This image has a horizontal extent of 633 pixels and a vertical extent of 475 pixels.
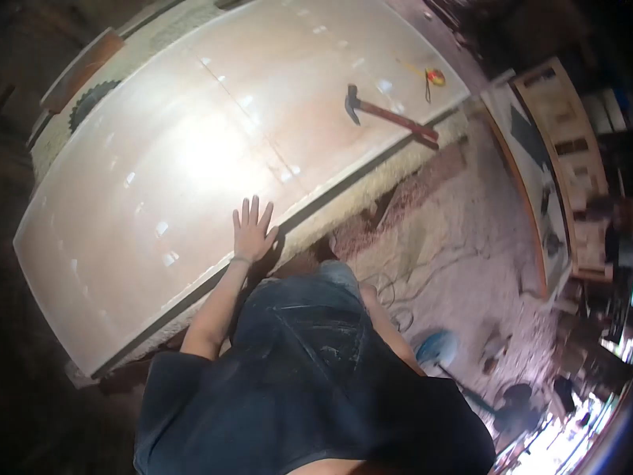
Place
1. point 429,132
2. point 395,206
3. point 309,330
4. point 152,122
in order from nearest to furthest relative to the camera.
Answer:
point 309,330, point 152,122, point 429,132, point 395,206

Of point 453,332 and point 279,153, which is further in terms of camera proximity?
point 453,332

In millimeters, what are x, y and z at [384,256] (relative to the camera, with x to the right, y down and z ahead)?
(440, 117, 1518)

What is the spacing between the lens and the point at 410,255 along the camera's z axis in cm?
155.8

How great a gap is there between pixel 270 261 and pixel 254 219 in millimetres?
177

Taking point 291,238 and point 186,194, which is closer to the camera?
point 186,194

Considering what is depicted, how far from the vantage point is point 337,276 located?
67.7cm

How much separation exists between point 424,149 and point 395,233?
783mm

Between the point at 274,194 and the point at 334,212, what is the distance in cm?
20.8

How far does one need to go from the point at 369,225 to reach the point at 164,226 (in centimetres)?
117.0

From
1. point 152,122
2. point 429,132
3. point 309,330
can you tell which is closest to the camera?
point 309,330

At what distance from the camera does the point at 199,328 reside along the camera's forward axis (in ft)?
1.158

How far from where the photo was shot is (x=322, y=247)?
143.1 cm

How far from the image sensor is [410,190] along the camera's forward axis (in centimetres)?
154.1

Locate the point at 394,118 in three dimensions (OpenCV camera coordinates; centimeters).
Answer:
(25.9, -38.3, 69.4)

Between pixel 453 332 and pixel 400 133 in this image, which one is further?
pixel 453 332

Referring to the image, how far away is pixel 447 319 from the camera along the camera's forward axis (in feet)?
5.315

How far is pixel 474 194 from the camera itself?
1629mm

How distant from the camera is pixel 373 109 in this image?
67.5 centimetres

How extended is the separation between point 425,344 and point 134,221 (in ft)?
6.228

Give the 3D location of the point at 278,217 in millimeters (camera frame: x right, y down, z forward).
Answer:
(-104, -55, 663)

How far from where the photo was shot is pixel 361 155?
27.08 inches

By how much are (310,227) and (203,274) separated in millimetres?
354
